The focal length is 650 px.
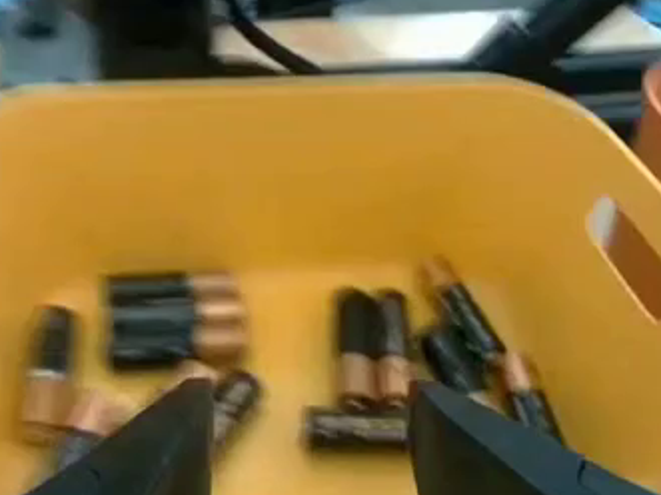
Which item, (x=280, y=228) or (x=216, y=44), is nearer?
(x=280, y=228)

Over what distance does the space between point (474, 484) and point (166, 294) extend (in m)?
0.166

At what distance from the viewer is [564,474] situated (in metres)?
0.071

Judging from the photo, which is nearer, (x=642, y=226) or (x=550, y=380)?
(x=642, y=226)

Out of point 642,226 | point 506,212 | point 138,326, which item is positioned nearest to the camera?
point 642,226

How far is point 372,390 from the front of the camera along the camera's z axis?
210 mm

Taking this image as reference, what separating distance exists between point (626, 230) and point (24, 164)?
189 millimetres

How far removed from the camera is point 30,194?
0.675 feet

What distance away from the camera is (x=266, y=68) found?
323 mm

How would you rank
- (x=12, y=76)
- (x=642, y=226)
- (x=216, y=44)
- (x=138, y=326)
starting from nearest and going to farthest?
(x=642, y=226)
(x=138, y=326)
(x=216, y=44)
(x=12, y=76)

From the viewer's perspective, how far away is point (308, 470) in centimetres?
19.6

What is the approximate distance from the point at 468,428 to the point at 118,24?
0.233 metres

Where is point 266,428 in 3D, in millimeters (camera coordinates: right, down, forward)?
(-21, 58, 205)

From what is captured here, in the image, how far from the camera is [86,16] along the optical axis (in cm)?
25.4

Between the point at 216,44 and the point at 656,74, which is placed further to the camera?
the point at 216,44

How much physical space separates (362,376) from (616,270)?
0.272 ft

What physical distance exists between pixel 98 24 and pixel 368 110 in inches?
4.72

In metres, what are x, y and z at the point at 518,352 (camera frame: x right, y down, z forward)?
(0.065, 0.037, 0.234)

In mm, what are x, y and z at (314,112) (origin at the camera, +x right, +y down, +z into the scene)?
(-6, -45, 219)

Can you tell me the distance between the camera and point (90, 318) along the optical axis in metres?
0.229

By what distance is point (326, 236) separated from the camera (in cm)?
24.9

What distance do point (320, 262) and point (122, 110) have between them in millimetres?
95

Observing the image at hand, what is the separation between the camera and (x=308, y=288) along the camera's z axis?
0.252m
